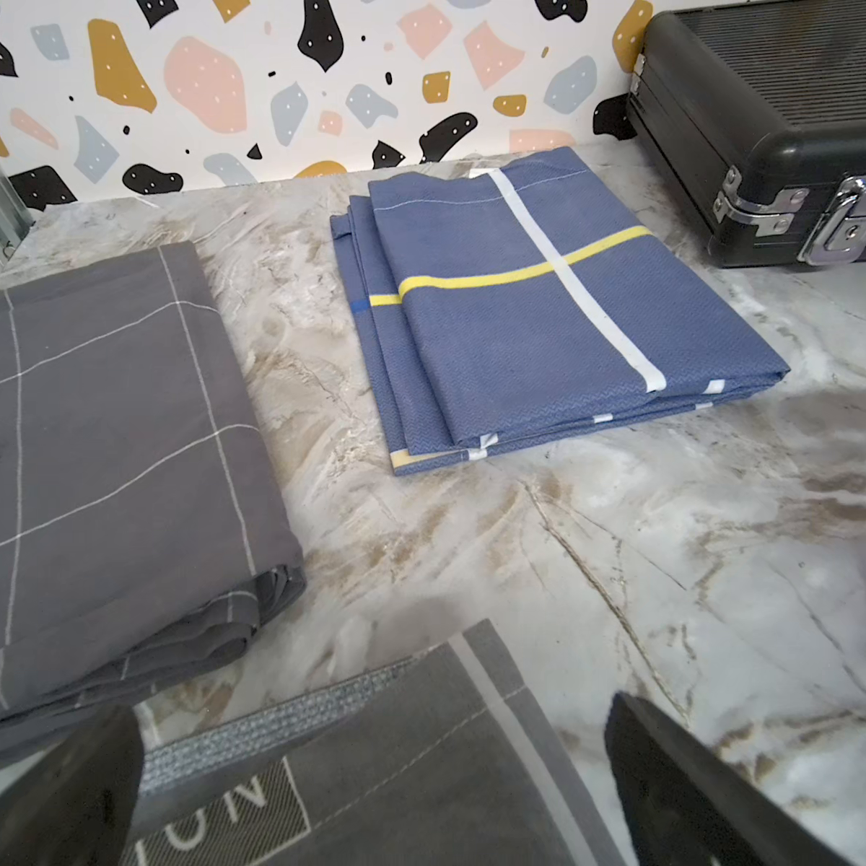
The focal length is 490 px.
- What about the grey cloth near (53, 551), within 70 mm of the jaw tips?
- Nope
- Robot, how far forward along the gripper's pointing direction is the blue cloth near (501, 368) from your fingertips? [mm]
- 149 mm
- Relative to the gripper, is the blue cloth near (501, 368) on the left?
- Nope
- Where does the blue cloth near (501, 368) lie vertically with respect to the gripper's line of approach, according to the wrist camera? [mm]
- 16 mm up
